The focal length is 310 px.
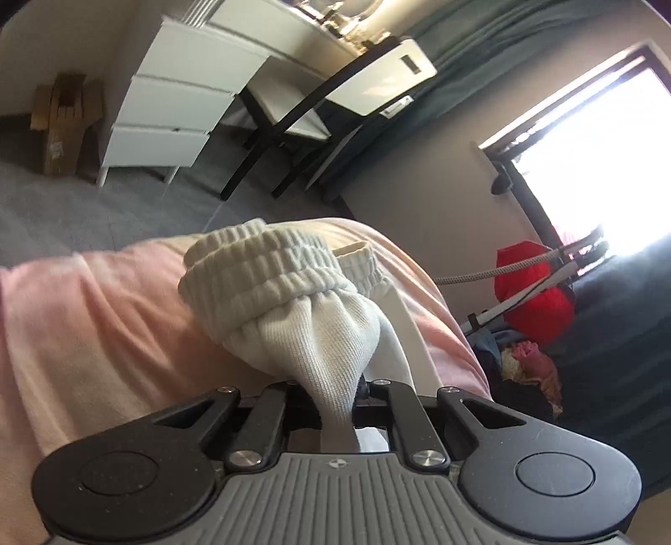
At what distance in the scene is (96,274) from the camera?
0.171 meters

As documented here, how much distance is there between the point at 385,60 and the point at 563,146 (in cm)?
109.7

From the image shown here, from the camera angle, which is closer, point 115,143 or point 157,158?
point 115,143

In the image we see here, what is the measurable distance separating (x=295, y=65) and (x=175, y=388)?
3.248 feet

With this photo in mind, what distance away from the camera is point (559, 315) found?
0.961m

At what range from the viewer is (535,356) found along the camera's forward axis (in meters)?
1.110

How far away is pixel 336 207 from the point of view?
1.773 metres

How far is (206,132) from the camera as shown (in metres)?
0.866

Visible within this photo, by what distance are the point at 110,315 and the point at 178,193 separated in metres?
1.060

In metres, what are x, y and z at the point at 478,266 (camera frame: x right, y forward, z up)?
(0.684, 1.429, 0.128)

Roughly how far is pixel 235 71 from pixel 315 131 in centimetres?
48.9

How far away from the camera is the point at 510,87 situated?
3.761ft

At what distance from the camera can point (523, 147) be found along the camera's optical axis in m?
1.282

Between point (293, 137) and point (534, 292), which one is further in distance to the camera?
point (293, 137)

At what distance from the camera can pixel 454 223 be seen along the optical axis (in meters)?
1.449

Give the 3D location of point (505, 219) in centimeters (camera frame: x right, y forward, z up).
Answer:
(79.3, 132.0, 35.4)

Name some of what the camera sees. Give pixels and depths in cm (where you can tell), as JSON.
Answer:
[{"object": "white ribbed sock", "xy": [273, 289]}, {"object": "chair", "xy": [302, 105], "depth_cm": 89.3}, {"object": "pink bed sheet", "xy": [105, 318], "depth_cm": 15.3}, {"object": "red bag", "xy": [541, 316], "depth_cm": 99.9}]
